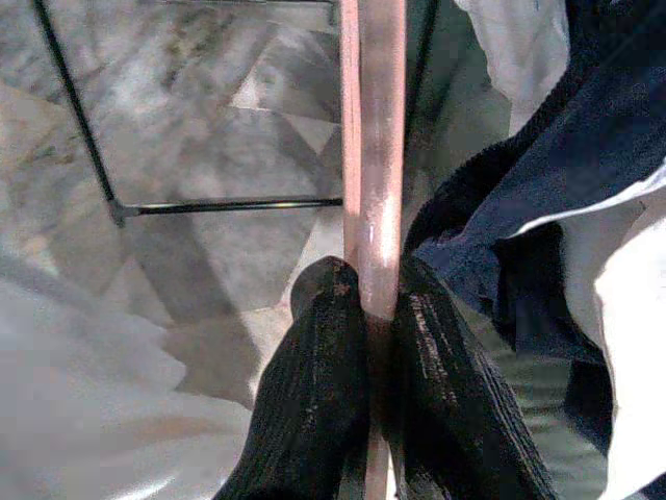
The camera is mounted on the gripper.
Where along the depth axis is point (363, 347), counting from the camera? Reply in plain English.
That's 6.8 cm.
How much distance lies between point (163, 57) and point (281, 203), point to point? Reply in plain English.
Straight line: 45.1 cm.
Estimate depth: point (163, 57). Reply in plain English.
Its depth is about 94.5 cm.
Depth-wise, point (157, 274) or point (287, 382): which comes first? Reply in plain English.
The closer one is point (287, 382).
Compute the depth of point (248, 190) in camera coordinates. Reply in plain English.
About 86.5 cm from the camera.
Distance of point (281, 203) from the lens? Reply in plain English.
Somewhere near 85.8 cm.
